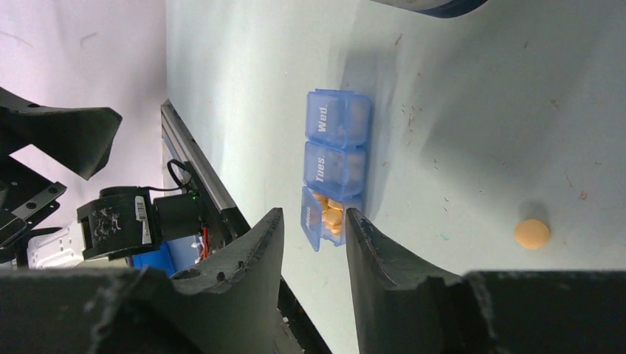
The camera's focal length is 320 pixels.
- the blue pill box at pixel <333, 165> left/right of gripper: Right
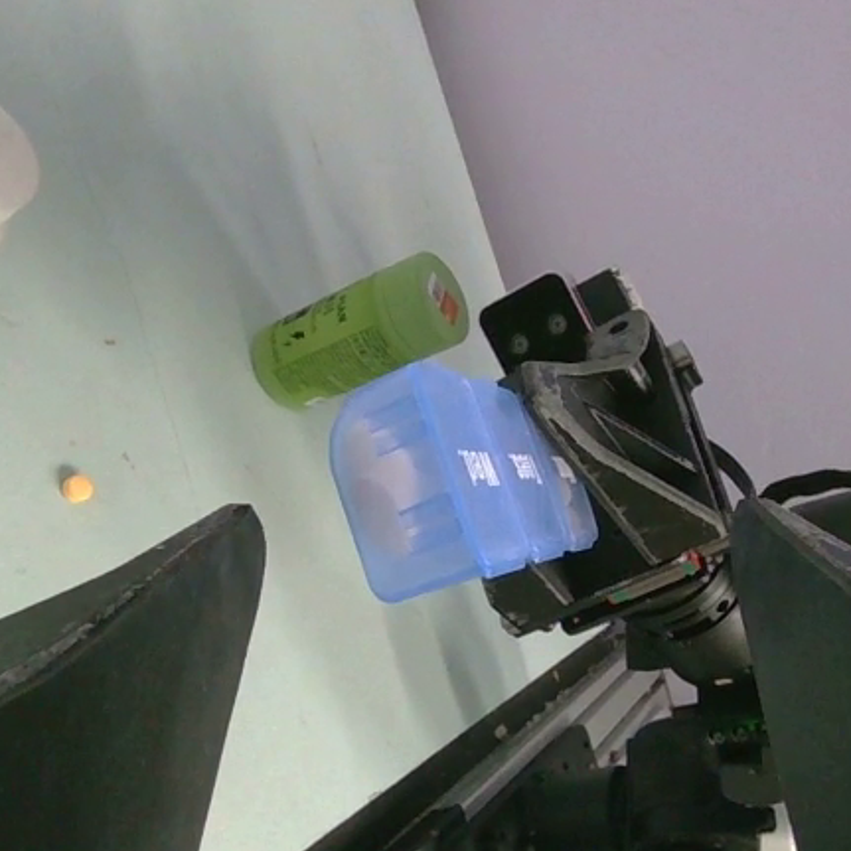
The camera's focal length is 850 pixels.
- the green bottle at pixel <389, 320> left/right of gripper: Left
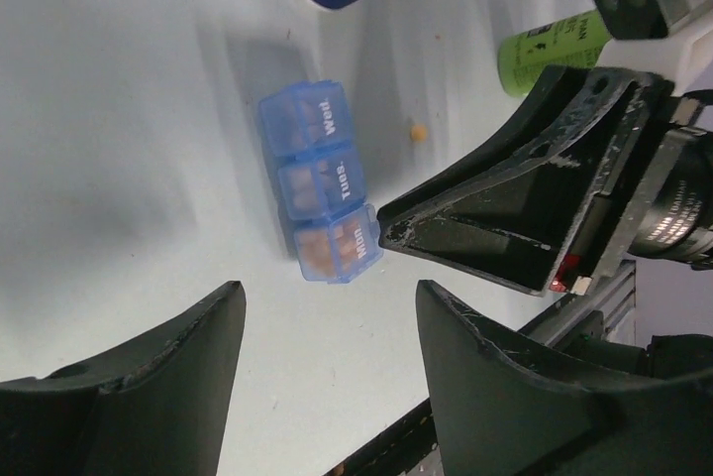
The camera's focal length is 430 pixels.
- the green bottle at pixel <567, 42> left/right of gripper: Right
